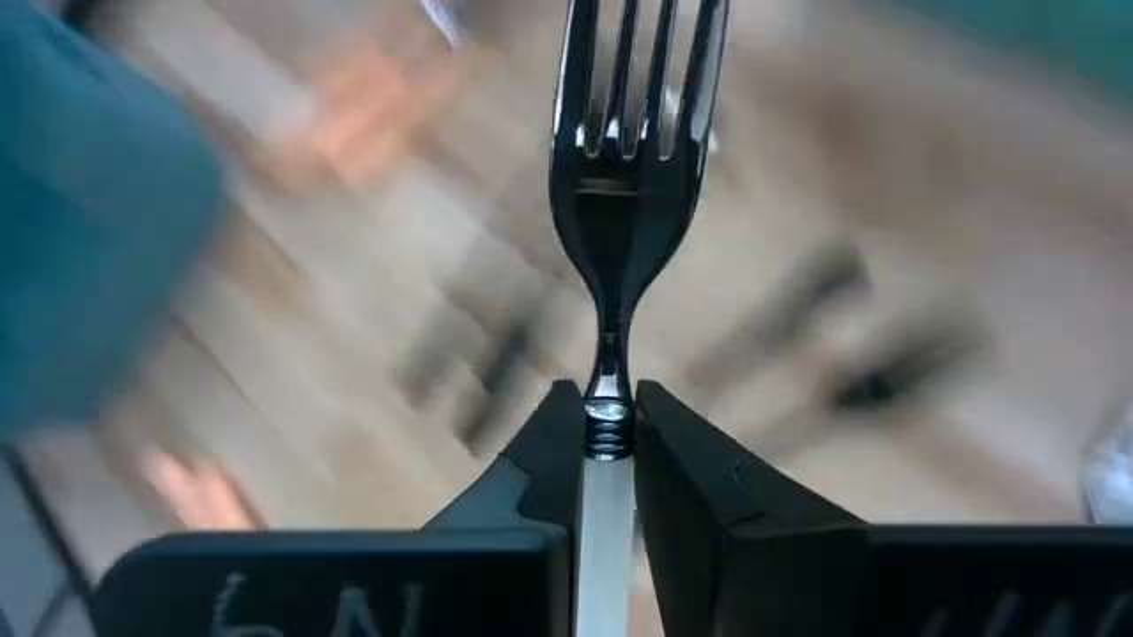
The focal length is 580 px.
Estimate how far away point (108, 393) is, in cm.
38.5
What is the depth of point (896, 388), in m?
0.22
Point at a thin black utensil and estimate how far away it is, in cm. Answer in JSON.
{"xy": [624, 184], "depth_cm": 8.9}
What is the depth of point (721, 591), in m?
0.07
